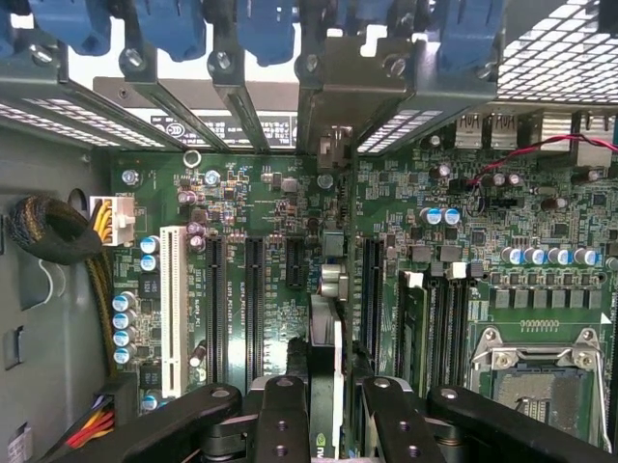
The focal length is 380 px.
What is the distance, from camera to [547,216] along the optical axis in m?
0.204

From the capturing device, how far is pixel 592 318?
20.9 centimetres

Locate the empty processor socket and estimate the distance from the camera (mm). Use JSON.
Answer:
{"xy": [536, 377], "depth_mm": 209}

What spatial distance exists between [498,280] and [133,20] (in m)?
0.200

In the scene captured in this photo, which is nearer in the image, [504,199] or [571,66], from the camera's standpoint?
[571,66]

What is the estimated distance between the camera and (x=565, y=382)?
21.0cm

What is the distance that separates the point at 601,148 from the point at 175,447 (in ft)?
0.679

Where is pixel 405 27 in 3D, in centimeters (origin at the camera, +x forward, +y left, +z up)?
(8.4, -2.1, 4.6)

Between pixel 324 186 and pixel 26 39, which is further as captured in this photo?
pixel 324 186

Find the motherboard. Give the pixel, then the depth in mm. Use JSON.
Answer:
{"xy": [280, 223], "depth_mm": 199}

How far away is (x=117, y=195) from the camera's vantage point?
194 millimetres

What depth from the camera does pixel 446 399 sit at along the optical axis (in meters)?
0.098

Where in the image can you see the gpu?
[326, 333]

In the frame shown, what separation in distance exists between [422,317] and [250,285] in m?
0.087

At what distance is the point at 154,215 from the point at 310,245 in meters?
0.082

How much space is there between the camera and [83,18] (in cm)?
7.4

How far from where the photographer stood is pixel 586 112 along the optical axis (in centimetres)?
17.0

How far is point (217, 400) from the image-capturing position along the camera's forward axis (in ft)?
0.311

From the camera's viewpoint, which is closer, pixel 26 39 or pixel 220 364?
pixel 26 39

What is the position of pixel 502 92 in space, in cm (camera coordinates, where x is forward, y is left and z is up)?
(15.3, -7.9, 5.8)
